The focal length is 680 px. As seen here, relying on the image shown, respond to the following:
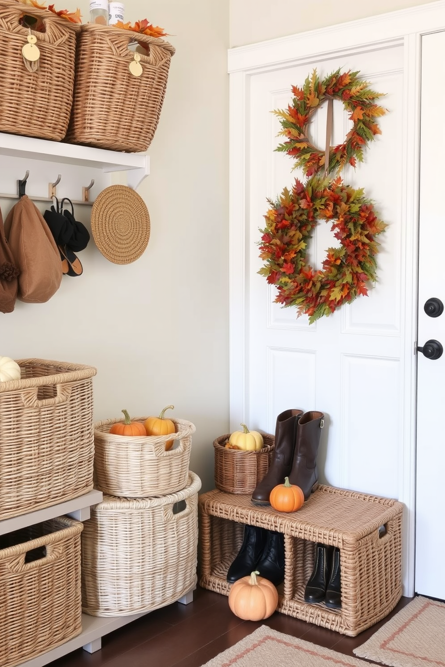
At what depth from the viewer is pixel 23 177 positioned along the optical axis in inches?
81.9

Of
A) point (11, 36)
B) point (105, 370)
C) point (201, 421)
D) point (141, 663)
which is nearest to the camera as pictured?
point (11, 36)

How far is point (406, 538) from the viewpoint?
8.20 feet

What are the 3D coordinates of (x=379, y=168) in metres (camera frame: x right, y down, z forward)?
(0.58, -0.61, 2.53)

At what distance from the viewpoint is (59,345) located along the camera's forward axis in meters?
2.24

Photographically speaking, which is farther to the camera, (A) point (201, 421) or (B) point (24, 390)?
(A) point (201, 421)

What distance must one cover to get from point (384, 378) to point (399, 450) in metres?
0.27

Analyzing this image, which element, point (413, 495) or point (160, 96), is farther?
point (413, 495)

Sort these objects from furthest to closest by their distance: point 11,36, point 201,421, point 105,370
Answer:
point 201,421
point 105,370
point 11,36

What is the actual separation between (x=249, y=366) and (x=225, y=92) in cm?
116

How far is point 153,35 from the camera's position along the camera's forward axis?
2.02 meters

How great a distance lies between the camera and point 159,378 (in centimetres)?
263

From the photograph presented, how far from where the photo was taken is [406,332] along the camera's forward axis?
2.46m

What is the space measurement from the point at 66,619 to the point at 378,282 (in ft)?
5.12

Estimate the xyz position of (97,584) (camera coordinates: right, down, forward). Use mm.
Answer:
(-389, 780, 2115)

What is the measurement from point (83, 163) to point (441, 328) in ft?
4.40

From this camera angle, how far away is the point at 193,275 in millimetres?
2748

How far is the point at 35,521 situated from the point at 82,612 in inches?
19.3

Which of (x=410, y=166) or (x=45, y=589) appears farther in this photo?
(x=410, y=166)

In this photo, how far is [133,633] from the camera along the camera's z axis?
2.20m

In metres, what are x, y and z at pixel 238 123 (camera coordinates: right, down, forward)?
(0.07, -0.88, 2.84)

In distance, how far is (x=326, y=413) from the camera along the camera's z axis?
2715 millimetres

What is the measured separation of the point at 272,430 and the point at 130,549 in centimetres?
96
